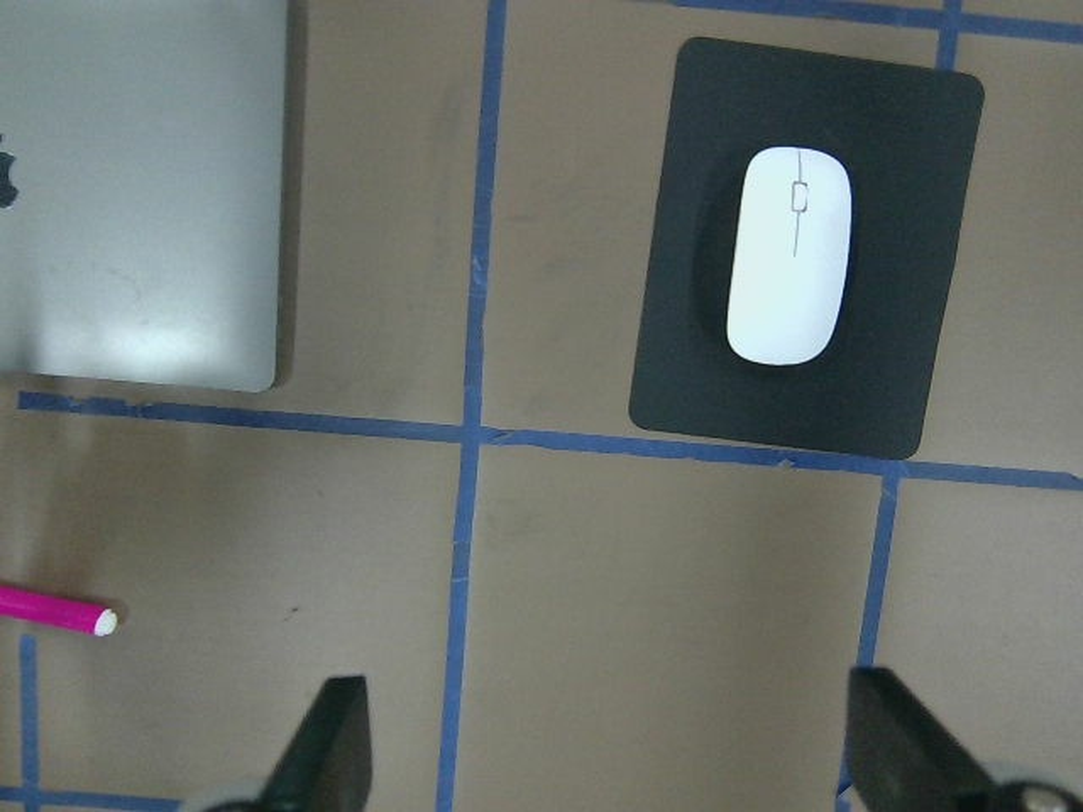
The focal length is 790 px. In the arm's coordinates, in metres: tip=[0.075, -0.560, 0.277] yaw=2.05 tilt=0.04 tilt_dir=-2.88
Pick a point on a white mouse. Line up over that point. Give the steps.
White mouse: at (791, 252)
Going straight down, the gripper lands at: (563, 475)
Gap right in the image ≈ 0.117 m
Gap up in the image ≈ 0.117 m
Image right, in the arm's axes = (cos(yaw), sin(yaw)) = (cos(2.05), sin(2.05)) = (-0.461, 0.887)
Image up, in the arm's axes = (-sin(yaw), cos(yaw)) = (-0.887, -0.461)
Move = gap right * image right + gap up * image up = 0.117 * (-0.461, 0.887) + 0.117 * (-0.887, -0.461) = (-0.158, 0.050) m
Target = tip + move = (0.075, -0.560) + (-0.158, 0.050) = (-0.083, -0.510) m
Length of the move = sqrt((-0.158)^2 + 0.050^2) = 0.166 m
Already lined up (within 0.02 m)? 0.166 >= 0.02, so no
